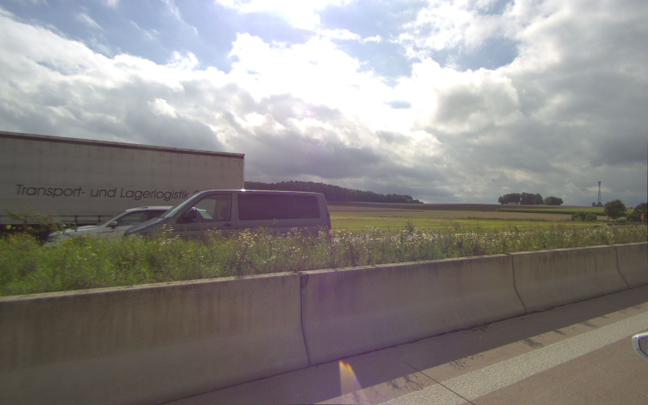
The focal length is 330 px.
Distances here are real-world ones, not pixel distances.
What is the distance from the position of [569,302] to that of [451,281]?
8.52ft

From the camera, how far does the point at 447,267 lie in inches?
171

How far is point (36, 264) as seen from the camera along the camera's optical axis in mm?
3142

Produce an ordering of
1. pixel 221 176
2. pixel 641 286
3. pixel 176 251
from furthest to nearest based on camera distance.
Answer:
pixel 221 176 > pixel 641 286 > pixel 176 251

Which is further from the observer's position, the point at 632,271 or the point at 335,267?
the point at 632,271

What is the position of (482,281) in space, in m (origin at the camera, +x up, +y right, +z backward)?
(-1.03, 2.18, -4.64)

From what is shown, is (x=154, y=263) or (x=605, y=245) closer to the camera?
(x=154, y=263)

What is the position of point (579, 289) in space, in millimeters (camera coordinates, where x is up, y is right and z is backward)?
(-1400, 4377, -5739)

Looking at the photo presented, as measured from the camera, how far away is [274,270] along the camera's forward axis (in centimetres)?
341

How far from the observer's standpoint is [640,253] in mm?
7453

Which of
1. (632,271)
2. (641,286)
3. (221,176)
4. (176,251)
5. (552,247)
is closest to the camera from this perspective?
(176,251)

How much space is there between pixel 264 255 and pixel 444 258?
2375mm

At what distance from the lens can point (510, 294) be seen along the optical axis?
4.87m

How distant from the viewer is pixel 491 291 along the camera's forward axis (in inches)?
187

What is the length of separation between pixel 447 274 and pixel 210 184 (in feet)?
37.7

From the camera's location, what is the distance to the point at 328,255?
3.73 m

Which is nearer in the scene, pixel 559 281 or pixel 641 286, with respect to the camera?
pixel 559 281

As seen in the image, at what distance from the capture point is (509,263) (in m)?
4.98

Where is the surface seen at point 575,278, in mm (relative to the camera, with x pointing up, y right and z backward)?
(-1250, 4378, -5834)

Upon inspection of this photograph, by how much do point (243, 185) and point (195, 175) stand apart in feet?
6.50

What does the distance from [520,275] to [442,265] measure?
175 cm

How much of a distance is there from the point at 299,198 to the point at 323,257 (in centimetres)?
593

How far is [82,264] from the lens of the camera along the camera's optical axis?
3.36 metres
